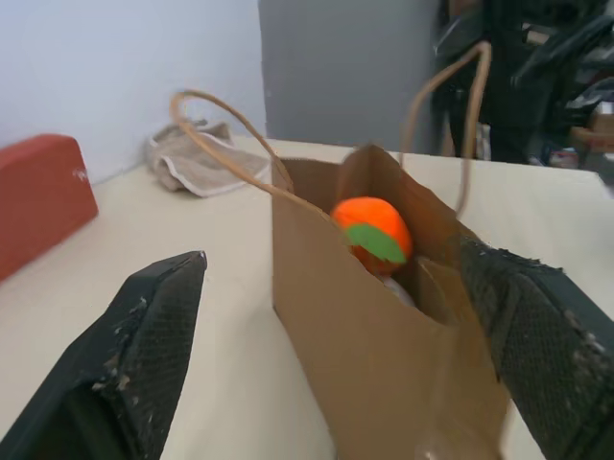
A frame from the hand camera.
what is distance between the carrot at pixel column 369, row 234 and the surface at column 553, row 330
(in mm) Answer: 172 millimeters
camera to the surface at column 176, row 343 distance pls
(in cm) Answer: 7.8 centimeters
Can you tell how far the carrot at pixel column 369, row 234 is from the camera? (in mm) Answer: 237 millimeters
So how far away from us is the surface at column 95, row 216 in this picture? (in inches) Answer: 20.9 inches
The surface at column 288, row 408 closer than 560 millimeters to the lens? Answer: yes
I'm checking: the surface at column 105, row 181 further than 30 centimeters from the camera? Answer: yes
